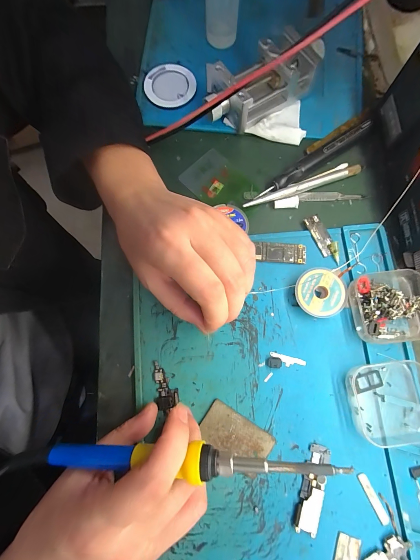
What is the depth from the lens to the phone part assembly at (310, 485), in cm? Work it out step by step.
Opposite edges: (322, 445), (304, 533)
True span across the line of sight: about 7.3 cm
Span in the image = sqrt((322 - 304)^2 + (533 - 445)^2) = 90 px
Focal length: about 240 px
Distance from the camera = focal length * true span / span in the image = 240 * 7.3 / 90 = 19.5 cm
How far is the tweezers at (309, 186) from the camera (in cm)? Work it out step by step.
Opposite edges: (244, 208), (360, 165)
True span across the line of sight: about 12.6 cm
Span in the image = sqrt((360 - 244)^2 + (208 - 165)^2) = 124 px
Distance from the camera = focal length * true span / span in the image = 240 * 12.6 / 124 = 24.4 cm
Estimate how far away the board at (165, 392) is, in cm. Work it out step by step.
Opposite edges: (159, 365), (164, 415)
True span across the line of sight: about 4.4 cm
Span in the image = sqrt((164 - 159)^2 + (415 - 365)^2) = 50 px
Distance from the camera = focal length * true span / span in the image = 240 * 4.4 / 50 = 21.1 cm
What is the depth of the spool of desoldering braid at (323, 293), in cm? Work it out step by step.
Opposite edges: (294, 293), (346, 293)
True span across the line of sight: about 4.7 cm
Span in the image = 346 - 294 = 52 px
Distance from the camera = focal length * true span / span in the image = 240 * 4.7 / 52 = 21.7 cm
